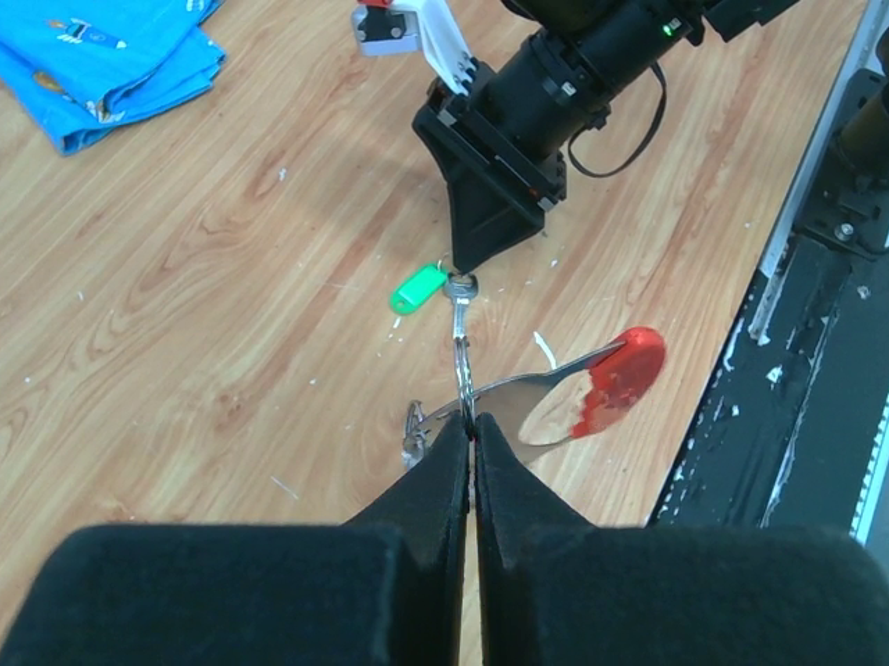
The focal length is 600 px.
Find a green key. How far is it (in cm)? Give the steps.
Pixel: (420, 287)
Edges: (394, 310), (441, 267)
Apparent span = √((441 − 394)² + (310 − 267)²) = 64 px
Real span ≈ 4.7 cm
Depth = focal length × real span ÷ apparent span = 600 × 4.7 ÷ 64 = 44.1 cm
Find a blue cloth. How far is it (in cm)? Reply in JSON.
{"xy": [100, 61], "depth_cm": 45.8}
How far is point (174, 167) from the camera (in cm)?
45.6
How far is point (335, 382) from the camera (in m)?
0.404
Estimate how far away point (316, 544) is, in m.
0.034
